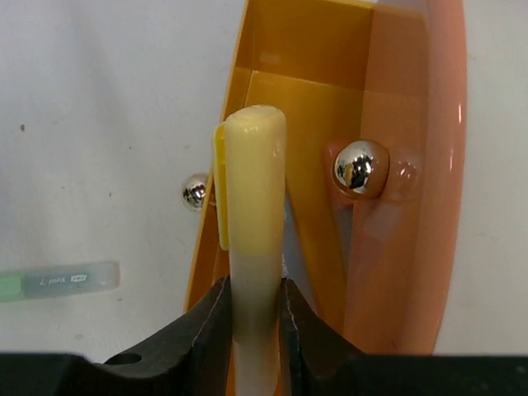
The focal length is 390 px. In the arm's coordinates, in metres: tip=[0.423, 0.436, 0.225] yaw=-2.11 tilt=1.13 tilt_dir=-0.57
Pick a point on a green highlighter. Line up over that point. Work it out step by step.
Green highlighter: pixel (20, 285)
Where the gripper would land: (257, 287)
Gap right in the picture ~ -0.191 m
Gap up in the picture ~ 0.022 m
Picture right, in the arm's axes = (cos(yaw), sin(yaw)) = (cos(-2.11), sin(-2.11)) = (-0.513, -0.858)
Picture up, in the arm's axes = (-sin(yaw), cos(yaw)) = (0.858, -0.513)
Move = gap right * picture right + gap up * picture up = -0.191 * (-0.513, -0.858) + 0.022 * (0.858, -0.513) = (0.117, 0.153) m
New position = tip + move = (0.423, 0.436) + (0.117, 0.153) = (0.540, 0.589) m
Distance to move = sqrt(0.117**2 + 0.153**2) = 0.193 m
Lined up to begin with (within 0.02 m)? 0.193 >= 0.02, so no
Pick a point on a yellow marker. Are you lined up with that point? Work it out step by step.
Yellow marker: pixel (249, 141)
Where the gripper would land: (257, 287)
Gap right in the picture ~ -0.004 m
Gap up in the picture ~ 0.032 m
Picture right, in the arm's axes = (cos(yaw), sin(yaw)) = (cos(-2.11), sin(-2.11)) = (-0.513, -0.858)
Picture up, in the arm's axes = (-sin(yaw), cos(yaw)) = (0.858, -0.513)
Move = gap right * picture right + gap up * picture up = -0.004 * (-0.513, -0.858) + 0.032 * (0.858, -0.513) = (0.030, -0.013) m
New position = tip + move = (0.423, 0.436) + (0.030, -0.013) = (0.453, 0.423) m
Distance to move = sqrt(0.030**2 + (-0.013)**2) = 0.033 m
Lined up (within 0.02 m)? 0.033 >= 0.02, so no
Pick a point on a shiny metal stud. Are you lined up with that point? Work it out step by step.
Shiny metal stud: pixel (194, 187)
Where the gripper would land: (257, 287)
Gap right in the picture ~ -0.033 m
Gap up in the picture ~ 0.059 m
Picture right, in the arm's axes = (cos(yaw), sin(yaw)) = (cos(-2.11), sin(-2.11)) = (-0.513, -0.858)
Picture up, in the arm's axes = (-sin(yaw), cos(yaw)) = (0.858, -0.513)
Move = gap right * picture right + gap up * picture up = -0.033 * (-0.513, -0.858) + 0.059 * (0.858, -0.513) = (0.068, -0.002) m
New position = tip + move = (0.423, 0.436) + (0.068, -0.002) = (0.491, 0.434) m
Distance to move = sqrt(0.068**2 + (-0.002)**2) = 0.068 m
Lined up (within 0.02 m)? 0.068 >= 0.02, so no
